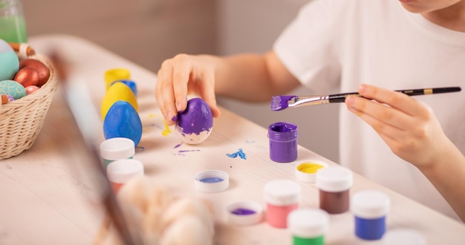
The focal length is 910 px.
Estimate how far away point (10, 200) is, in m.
0.86
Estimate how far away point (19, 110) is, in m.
0.90
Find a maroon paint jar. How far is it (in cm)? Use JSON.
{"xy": [334, 188], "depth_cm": 79.0}
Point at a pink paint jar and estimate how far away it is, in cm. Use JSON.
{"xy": [281, 200], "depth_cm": 78.0}
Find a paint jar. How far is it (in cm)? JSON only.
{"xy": [370, 214], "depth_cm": 75.4}
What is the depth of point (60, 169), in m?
0.91
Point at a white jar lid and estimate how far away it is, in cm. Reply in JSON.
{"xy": [307, 223], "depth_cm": 73.4}
